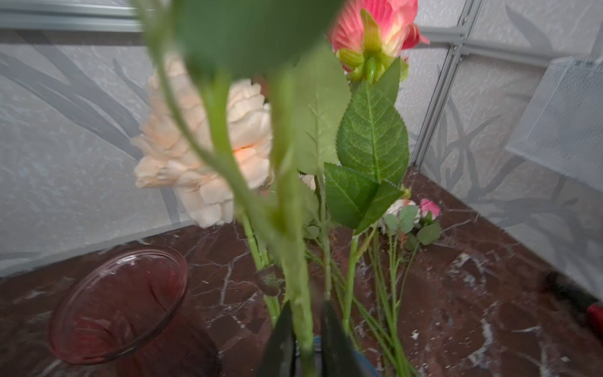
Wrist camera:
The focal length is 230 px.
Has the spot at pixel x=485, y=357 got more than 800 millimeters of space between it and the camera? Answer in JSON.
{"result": false}
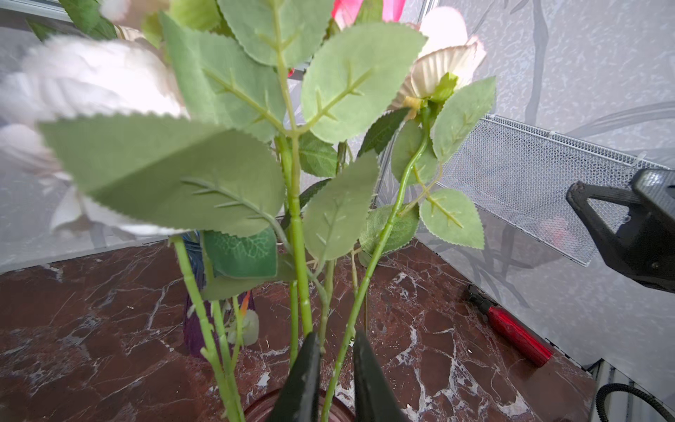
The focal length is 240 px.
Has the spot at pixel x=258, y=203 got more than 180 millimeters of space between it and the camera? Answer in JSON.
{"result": false}
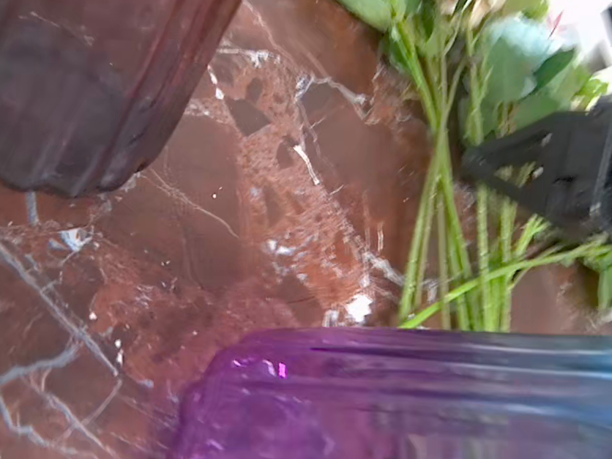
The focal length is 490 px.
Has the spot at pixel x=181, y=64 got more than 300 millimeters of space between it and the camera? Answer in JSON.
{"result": false}
